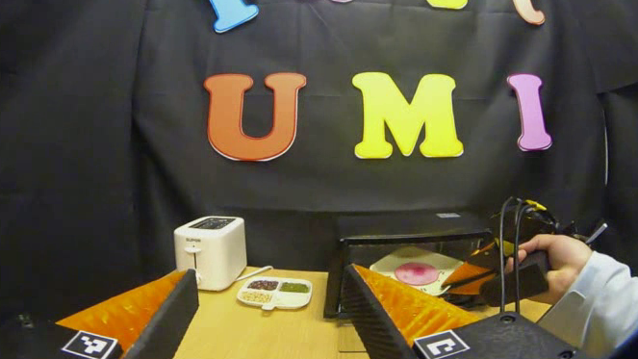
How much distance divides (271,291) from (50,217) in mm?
587

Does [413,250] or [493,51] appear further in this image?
[493,51]

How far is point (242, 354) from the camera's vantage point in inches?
14.95

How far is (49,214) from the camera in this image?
55.1 cm

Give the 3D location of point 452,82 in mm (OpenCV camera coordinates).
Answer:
(423, -319, 843)

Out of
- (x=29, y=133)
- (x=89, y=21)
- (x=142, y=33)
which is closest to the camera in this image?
(x=29, y=133)

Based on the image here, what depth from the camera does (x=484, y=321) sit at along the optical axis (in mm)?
82

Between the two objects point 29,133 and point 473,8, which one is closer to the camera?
point 29,133

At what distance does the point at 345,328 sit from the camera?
1.558 feet

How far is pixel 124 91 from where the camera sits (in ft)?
2.397

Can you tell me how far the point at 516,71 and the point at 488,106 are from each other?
0.626ft

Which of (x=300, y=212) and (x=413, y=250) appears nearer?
(x=413, y=250)

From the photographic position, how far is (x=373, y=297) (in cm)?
11.9

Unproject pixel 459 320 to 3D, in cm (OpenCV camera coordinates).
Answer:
(5.4, 6.0, 9.5)

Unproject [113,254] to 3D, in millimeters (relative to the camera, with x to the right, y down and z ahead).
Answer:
(-576, 271, 723)

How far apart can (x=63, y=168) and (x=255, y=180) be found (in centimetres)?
52.6

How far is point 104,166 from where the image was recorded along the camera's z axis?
69.5 cm

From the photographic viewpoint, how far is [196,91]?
2.714 feet

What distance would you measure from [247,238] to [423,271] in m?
0.508

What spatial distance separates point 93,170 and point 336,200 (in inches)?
26.23

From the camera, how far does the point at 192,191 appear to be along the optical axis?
82.7cm

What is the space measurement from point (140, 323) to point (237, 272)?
0.623 meters

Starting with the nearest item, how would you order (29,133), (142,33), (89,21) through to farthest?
1. (29,133)
2. (89,21)
3. (142,33)
